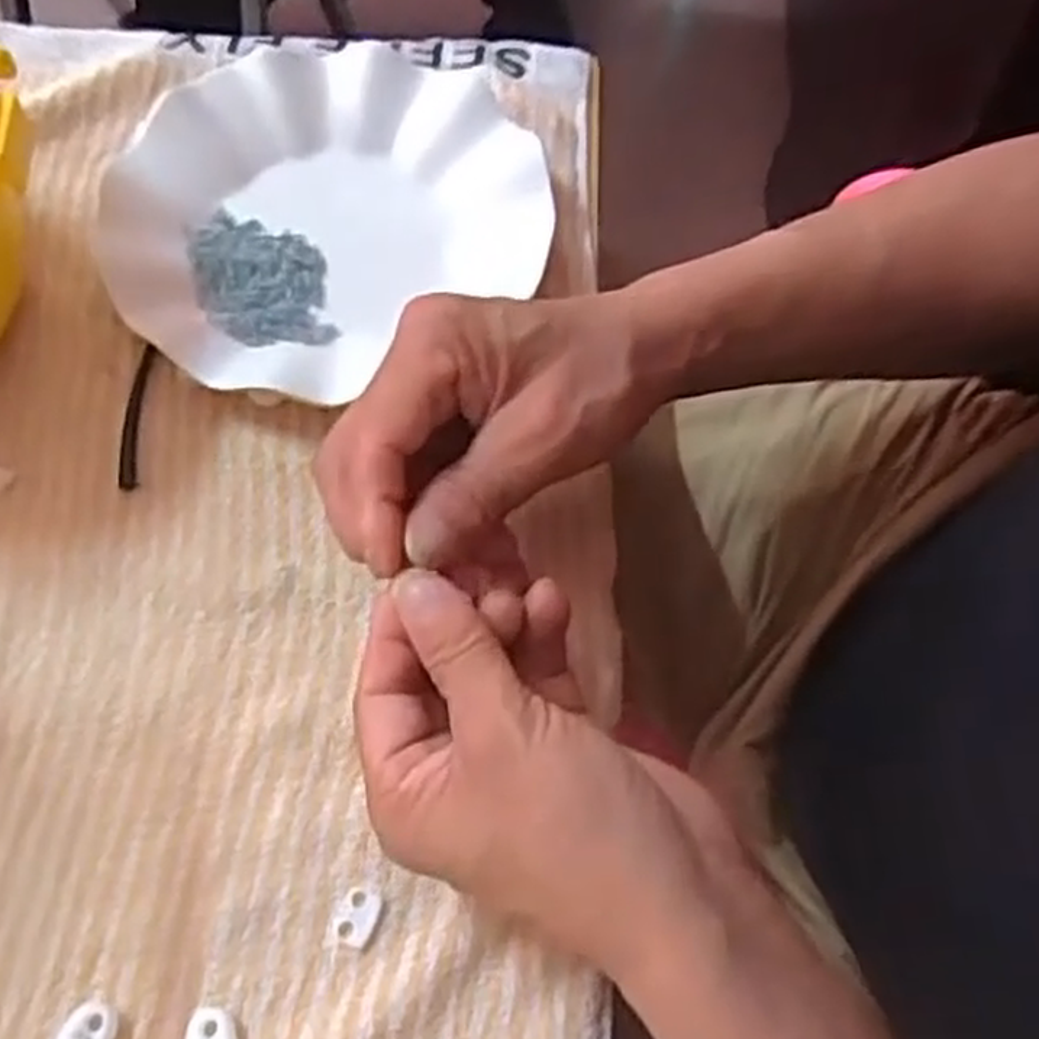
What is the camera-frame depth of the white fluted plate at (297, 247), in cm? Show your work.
Opposite edges: (95, 224), (555, 224)
Real size across the line of sight ~ 19.6 cm
Apparent size = 555 - 95 = 460 px
Focal length ~ 1100 px
Distance = focal length * real size / apparent size = 1100 * 19.6 / 460 = 46.9 cm
